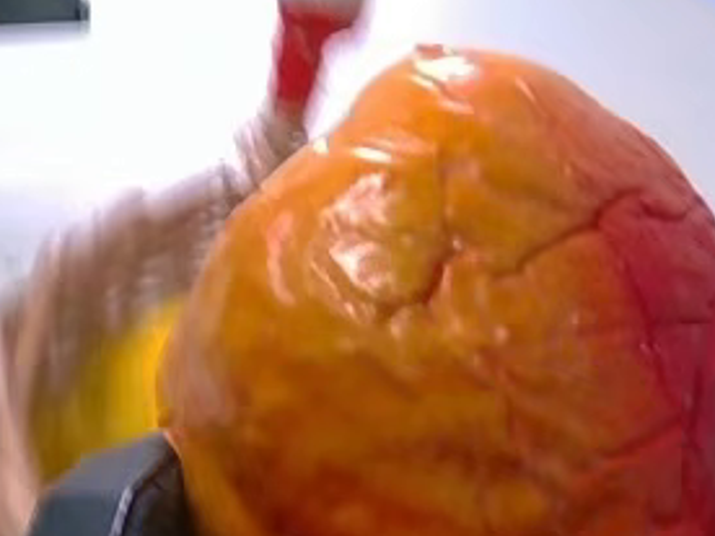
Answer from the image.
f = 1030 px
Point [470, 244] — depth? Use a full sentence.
In camera coordinates, point [470, 244] has a depth of 7.8 centimetres.

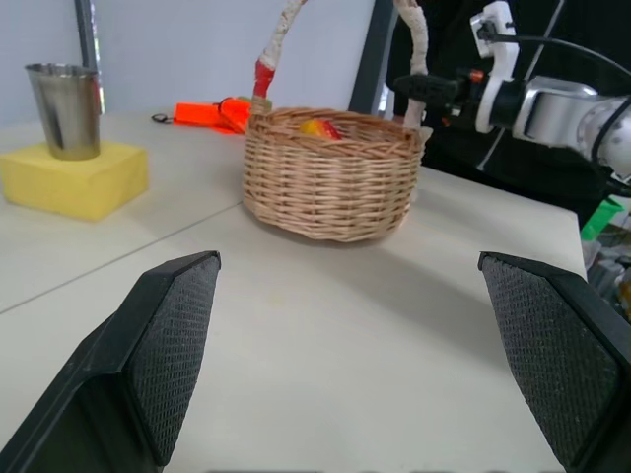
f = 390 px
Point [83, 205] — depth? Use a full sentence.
In camera coordinates, point [83, 205] has a depth of 39.0 centimetres.

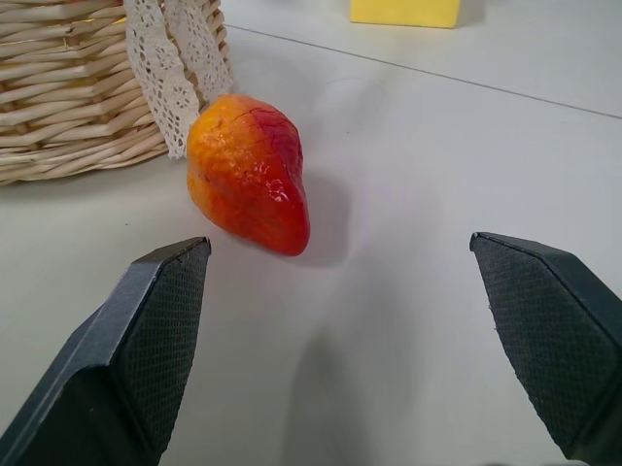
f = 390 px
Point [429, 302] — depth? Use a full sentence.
In camera coordinates, point [429, 302] has a depth of 14.5 centimetres.

